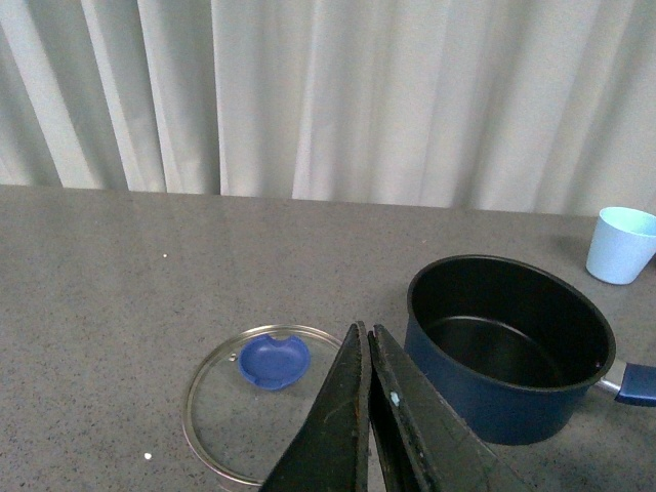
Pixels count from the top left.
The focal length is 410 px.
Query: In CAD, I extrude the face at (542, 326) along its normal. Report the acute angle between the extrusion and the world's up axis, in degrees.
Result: 88°
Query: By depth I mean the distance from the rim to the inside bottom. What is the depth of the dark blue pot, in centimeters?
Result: 8.0 cm
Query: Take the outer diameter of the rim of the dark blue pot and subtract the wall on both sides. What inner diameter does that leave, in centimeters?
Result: 16.1 cm
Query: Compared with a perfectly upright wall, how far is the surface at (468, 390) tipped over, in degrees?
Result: 11°
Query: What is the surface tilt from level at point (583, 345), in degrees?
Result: 85°
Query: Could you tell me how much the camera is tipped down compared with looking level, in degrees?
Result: 31°
